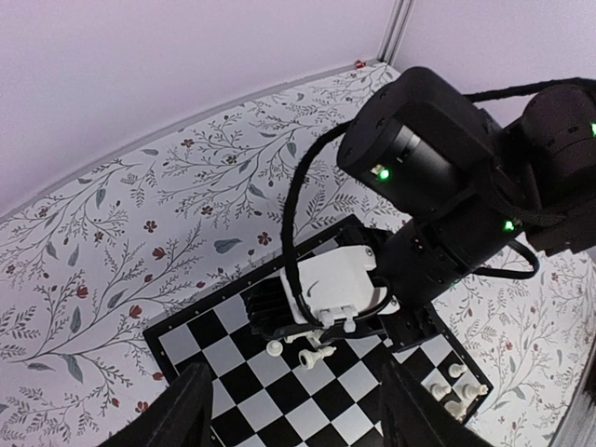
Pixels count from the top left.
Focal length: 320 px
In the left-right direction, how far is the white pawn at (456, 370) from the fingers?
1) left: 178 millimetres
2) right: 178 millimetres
2

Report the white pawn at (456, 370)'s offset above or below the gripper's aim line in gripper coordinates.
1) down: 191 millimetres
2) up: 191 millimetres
1

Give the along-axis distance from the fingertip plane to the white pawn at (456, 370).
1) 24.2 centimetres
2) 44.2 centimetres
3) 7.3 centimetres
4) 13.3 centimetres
4

